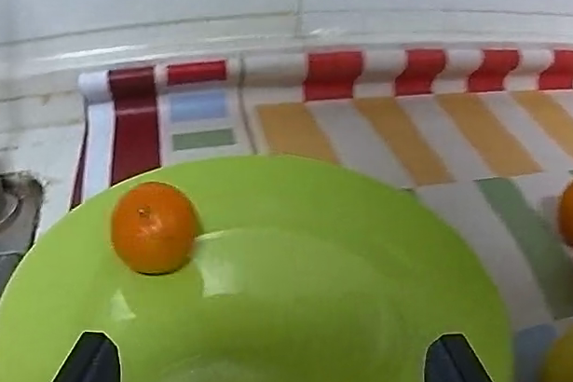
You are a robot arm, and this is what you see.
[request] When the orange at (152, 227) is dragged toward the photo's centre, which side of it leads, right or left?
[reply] Right
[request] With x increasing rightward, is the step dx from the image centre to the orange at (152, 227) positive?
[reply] No
